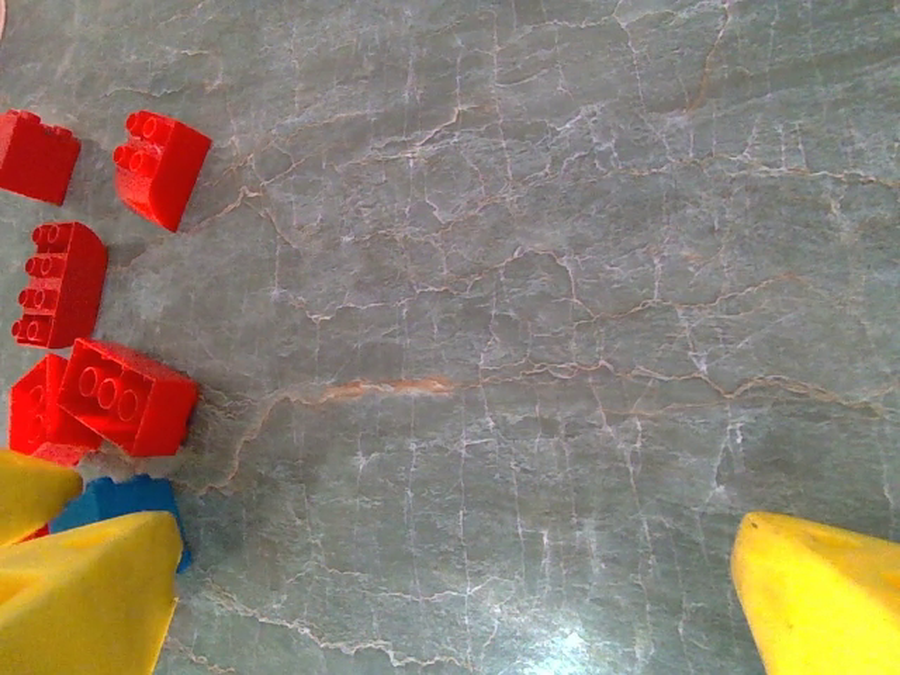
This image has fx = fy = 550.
Operator: Is the red lego near (161, 158) more or less of a hazard to an arm working on the left side of the view than to one on the right?
Robot: more
Operator: Measuring sideways from the glossy red brick near (38, 153), which edge of the frame, right or left, could a ruler reach in the shortest distance?
Robot: left
